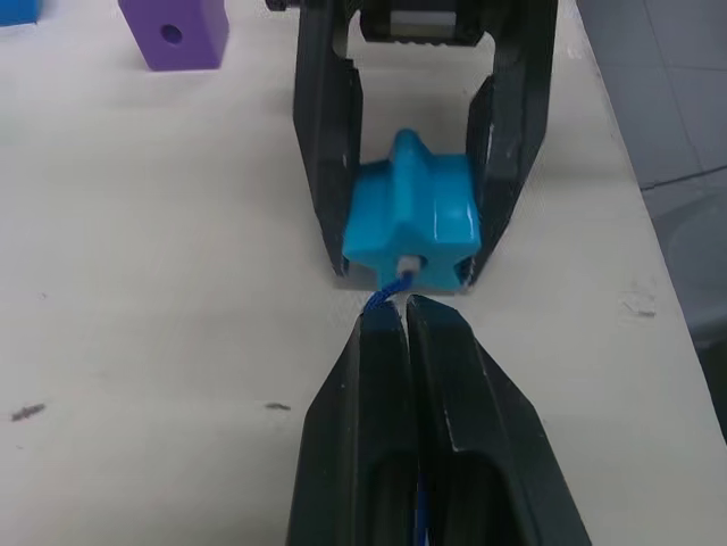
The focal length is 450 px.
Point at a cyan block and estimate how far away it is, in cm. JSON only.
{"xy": [411, 222], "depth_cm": 9.9}
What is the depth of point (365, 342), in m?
0.073
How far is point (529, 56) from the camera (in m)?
0.104
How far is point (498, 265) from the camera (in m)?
0.124
